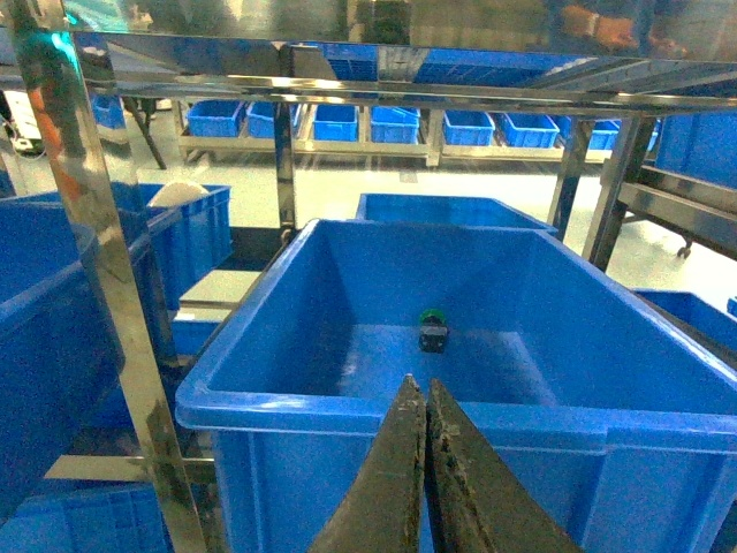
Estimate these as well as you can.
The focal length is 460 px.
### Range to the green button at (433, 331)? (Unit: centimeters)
67.2 centimeters

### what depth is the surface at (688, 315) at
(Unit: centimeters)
136.5 centimeters

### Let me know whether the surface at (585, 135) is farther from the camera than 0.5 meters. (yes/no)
Yes

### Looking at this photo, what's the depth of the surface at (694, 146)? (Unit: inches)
39.8 inches

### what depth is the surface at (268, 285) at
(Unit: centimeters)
42.6 centimeters

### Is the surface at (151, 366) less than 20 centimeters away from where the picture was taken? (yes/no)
No

